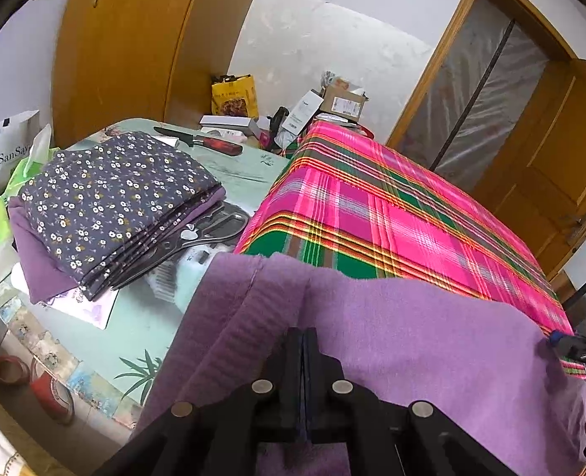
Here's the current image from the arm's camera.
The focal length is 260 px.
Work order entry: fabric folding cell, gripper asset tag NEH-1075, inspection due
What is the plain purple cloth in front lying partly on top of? the pink plaid cloth
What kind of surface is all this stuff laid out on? a glass-topped table
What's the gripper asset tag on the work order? NEH-1075
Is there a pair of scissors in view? Yes, there's a pair of dark-handled scissors on the left.
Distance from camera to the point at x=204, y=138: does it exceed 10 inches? yes
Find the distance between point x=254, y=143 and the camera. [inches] 48.0 inches
